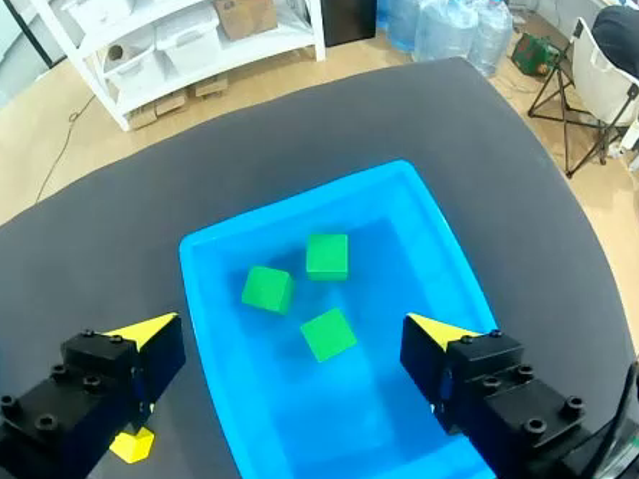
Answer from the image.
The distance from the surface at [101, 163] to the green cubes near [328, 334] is 1648 mm.
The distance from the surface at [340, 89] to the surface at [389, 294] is 238 mm.
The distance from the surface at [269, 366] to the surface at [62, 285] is 266 mm.
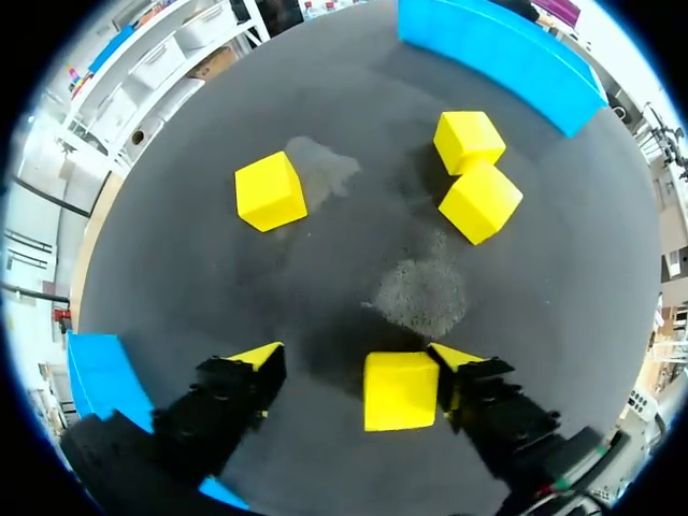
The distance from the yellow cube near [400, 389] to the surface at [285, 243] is 98 mm.
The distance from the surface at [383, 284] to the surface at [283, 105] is 166 mm.
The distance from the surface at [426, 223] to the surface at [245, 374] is 117 mm.
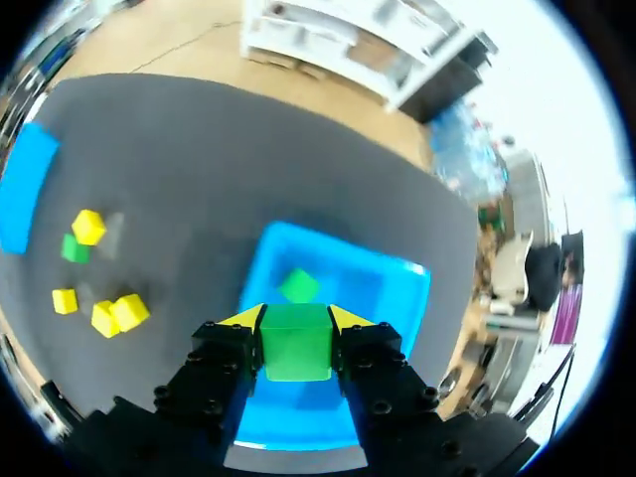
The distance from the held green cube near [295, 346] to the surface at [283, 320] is 15 mm.
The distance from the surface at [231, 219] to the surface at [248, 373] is 168 mm.
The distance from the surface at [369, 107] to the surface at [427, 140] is 520 mm.
